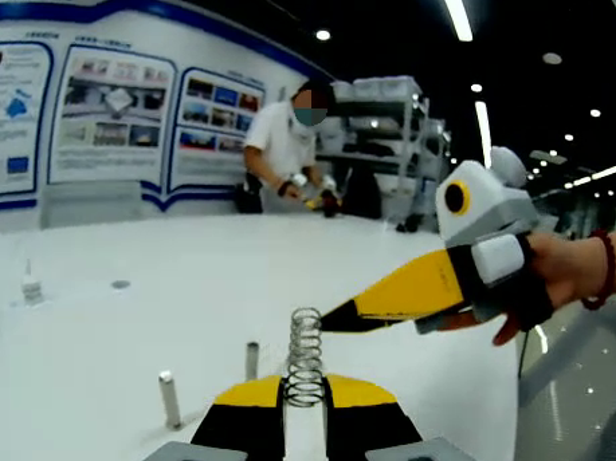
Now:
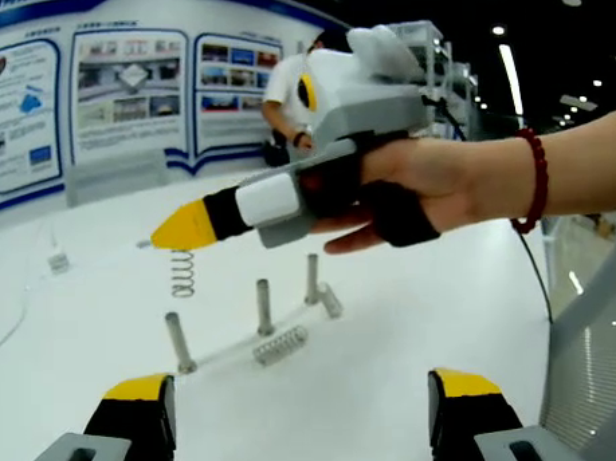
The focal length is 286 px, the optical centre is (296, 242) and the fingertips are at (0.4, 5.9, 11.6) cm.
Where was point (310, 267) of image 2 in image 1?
[293, 332]
